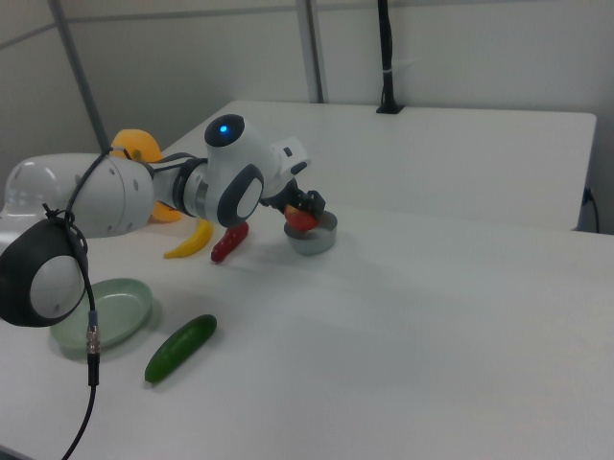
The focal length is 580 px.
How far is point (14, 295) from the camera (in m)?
0.582
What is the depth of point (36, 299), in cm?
59.1
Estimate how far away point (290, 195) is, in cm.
110.5
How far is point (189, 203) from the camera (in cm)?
96.4
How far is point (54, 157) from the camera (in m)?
0.693
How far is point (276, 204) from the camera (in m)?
1.113
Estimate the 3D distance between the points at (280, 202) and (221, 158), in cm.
20.9
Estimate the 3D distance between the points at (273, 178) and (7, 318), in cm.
52.7
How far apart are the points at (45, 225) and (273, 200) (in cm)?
52.3
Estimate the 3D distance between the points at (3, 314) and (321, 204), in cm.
67.8
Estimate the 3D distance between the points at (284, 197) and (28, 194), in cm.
51.9
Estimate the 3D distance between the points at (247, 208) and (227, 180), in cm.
6.2
